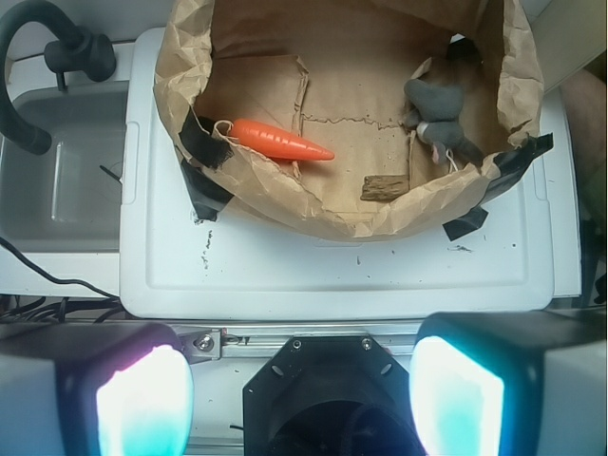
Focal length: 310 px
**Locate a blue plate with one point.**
Not in frame

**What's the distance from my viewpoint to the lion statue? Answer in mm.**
Not in frame

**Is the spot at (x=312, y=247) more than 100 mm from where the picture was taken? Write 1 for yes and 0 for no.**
1

